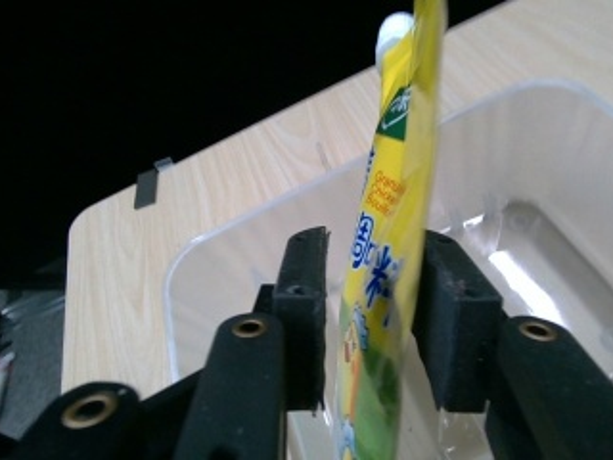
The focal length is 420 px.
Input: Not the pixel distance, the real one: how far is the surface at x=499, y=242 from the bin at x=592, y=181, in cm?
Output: 6.7 cm
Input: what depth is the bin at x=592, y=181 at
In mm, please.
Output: 216 mm
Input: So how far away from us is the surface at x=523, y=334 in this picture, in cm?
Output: 6.7 cm
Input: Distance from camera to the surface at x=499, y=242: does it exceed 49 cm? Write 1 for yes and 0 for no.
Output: 0
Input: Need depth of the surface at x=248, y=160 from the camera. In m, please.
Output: 0.385 m
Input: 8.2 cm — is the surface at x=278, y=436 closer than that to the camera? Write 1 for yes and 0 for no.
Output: 1
